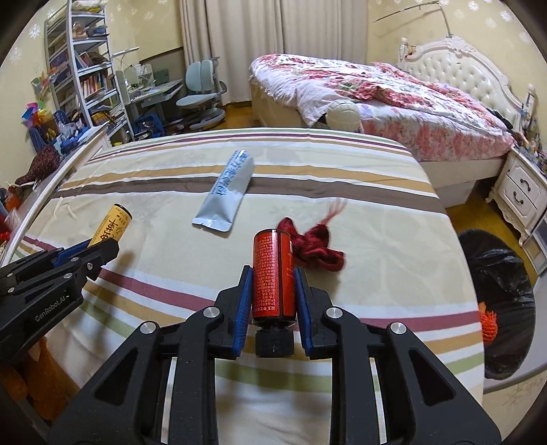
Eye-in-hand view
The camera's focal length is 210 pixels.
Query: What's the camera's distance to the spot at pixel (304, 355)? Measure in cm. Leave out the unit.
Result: 11.2
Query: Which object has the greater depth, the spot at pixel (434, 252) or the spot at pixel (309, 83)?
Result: spot at pixel (309, 83)
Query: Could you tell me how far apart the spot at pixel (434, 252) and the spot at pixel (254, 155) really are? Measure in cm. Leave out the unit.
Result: 25.3
